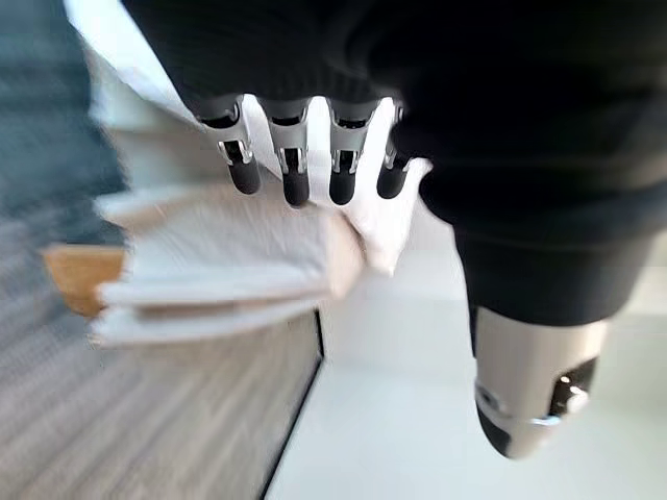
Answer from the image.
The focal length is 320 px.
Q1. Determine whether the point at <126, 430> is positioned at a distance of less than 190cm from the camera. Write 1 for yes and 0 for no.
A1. 1

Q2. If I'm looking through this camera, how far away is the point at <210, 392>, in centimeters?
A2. About 110.9cm

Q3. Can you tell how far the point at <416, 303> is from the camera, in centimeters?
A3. About 163.6cm

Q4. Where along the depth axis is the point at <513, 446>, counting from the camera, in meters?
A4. About 0.105m

